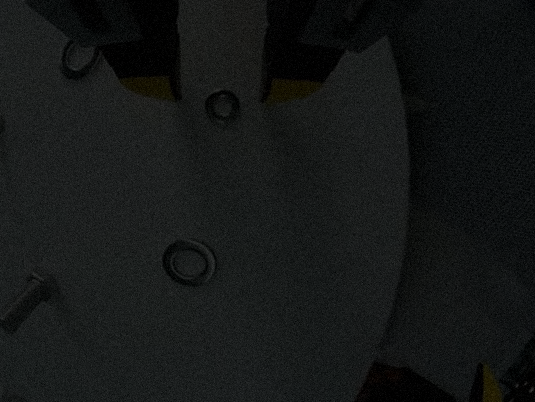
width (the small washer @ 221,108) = 1.9 cm
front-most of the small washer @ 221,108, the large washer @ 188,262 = The small washer
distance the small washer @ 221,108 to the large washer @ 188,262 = 9.6 cm
